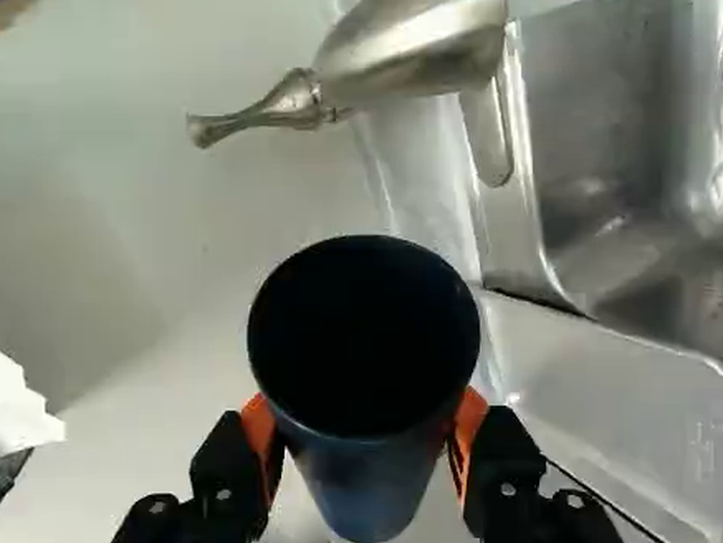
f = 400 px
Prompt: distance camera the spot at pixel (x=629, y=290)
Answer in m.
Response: 0.385m

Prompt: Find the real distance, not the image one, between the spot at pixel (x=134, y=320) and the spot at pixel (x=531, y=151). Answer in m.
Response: 0.438m

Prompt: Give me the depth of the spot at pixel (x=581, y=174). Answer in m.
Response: 0.413m

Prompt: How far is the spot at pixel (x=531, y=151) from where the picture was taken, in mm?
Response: 395mm

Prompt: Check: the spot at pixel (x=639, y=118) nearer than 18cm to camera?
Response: no

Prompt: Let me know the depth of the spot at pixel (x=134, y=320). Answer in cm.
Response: 42.2cm

